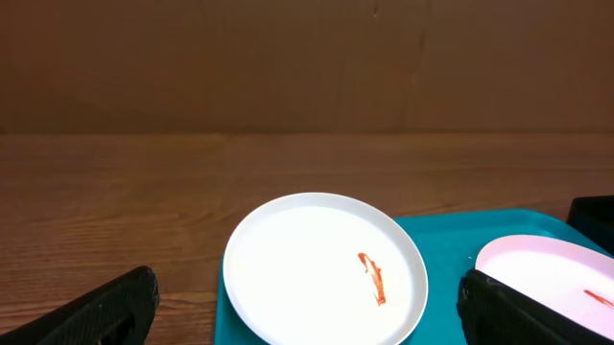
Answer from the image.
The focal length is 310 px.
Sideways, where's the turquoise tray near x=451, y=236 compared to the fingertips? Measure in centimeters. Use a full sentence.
The lateral offset of the turquoise tray near x=451, y=236 from the gripper fingertips is 17.1 cm to the right.
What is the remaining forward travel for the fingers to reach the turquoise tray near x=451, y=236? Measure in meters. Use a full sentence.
Looking down the gripper's axis, the fingertips are behind the turquoise tray near x=451, y=236 by 0.230 m.
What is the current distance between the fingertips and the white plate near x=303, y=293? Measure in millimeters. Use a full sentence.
The white plate near x=303, y=293 sits 201 mm from the gripper's fingertips.
